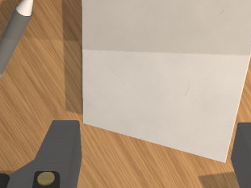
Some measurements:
(1) Which is the more distant of the box near (170, 33) and the marker near (9, 38)?
Solution: The marker.
(2) how far is the box near (170, 33) from the spot at pixel (199, 81) in real life
Solution: 2.1 inches.
(3) In this picture, how far from the camera is the spot at pixel (5, 143)?
Solution: 20.3 inches.
(4) Tell me the distance from the viewpoint to the spot at pixel (199, 81).
Solution: 13.2 inches.
